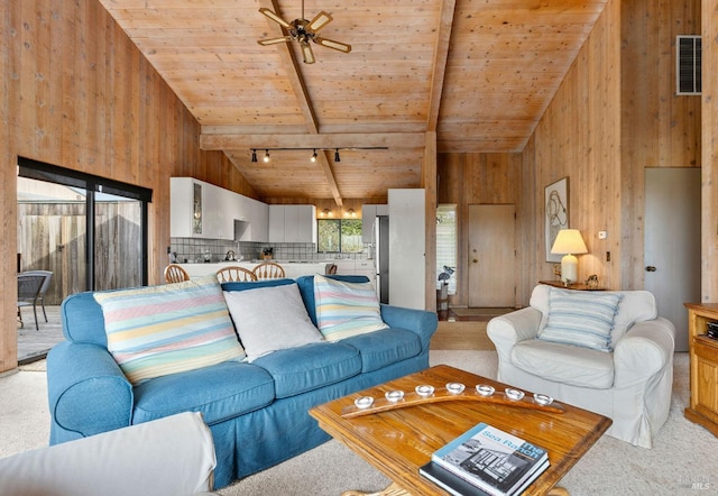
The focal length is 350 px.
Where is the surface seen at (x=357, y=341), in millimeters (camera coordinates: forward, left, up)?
(2188, 11, -587)

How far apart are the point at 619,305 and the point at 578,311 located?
10.9 inches

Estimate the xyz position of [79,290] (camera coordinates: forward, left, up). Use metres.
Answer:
(3.85, 3.08, -0.46)

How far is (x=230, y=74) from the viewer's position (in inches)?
183

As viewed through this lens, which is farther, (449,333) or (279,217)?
(279,217)

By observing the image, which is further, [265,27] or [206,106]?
[206,106]

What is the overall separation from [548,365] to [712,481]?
2.60ft

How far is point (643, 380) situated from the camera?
72.9 inches

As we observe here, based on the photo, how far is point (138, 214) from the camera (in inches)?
176

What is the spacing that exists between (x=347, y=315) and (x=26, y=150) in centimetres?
314

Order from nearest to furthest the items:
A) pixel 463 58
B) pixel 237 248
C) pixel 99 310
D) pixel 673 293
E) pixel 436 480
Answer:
pixel 436 480, pixel 99 310, pixel 673 293, pixel 463 58, pixel 237 248

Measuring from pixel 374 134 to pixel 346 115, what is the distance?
52cm

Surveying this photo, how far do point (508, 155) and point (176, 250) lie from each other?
225 inches

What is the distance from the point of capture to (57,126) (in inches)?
130

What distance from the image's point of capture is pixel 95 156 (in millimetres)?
3730

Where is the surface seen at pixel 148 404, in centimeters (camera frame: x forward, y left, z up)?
(139, 84, -62)

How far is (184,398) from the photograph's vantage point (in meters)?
1.45

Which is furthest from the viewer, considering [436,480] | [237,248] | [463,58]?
[237,248]

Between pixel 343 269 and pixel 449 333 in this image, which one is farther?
pixel 343 269

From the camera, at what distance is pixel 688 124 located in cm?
359

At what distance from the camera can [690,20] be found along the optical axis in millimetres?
3590

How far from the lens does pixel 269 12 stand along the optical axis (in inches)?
115

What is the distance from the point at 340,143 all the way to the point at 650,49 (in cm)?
382
